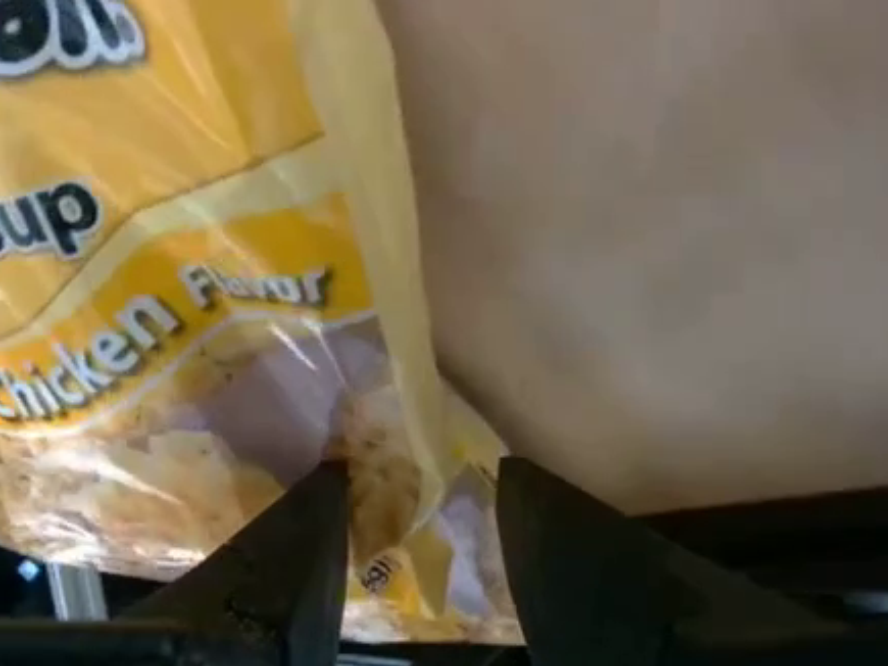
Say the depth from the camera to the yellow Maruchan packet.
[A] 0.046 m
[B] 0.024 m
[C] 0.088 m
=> [C] 0.088 m
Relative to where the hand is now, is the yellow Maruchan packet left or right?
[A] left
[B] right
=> [A] left
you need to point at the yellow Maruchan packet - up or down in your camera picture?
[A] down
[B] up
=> [B] up
